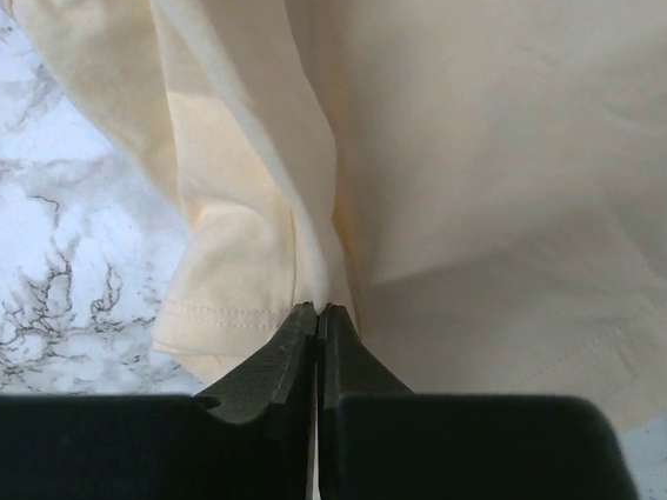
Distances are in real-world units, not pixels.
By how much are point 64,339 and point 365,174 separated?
170 mm

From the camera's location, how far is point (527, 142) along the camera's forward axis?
0.133 metres

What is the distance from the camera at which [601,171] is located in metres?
0.128

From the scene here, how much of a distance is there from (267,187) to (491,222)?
0.227 ft

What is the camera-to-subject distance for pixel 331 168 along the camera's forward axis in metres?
0.138

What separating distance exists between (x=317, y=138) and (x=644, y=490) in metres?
0.155

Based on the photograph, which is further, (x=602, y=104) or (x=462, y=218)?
(x=462, y=218)

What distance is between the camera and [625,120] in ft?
0.406

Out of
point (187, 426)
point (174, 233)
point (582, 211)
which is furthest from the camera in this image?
point (174, 233)

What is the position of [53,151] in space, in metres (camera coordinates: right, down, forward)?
(-0.117, -0.041, 0.194)

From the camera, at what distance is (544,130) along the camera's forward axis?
5.15 inches

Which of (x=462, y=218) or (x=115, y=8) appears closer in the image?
(x=115, y=8)

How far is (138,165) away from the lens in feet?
0.490

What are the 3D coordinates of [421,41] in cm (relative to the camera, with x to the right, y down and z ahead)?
(2.6, -6.1, 13.6)

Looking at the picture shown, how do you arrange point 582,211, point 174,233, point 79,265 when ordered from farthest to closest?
point 79,265 > point 174,233 > point 582,211

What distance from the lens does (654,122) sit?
121 mm

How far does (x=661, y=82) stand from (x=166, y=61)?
0.130 metres

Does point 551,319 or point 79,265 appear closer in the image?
point 551,319

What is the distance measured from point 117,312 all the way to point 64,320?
0.034 m

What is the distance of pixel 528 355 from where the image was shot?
14.9 centimetres

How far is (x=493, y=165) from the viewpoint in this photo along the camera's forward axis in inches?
5.42

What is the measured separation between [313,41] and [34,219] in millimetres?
151

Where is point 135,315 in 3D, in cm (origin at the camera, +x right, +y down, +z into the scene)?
(-8.6, 2.9, 20.2)
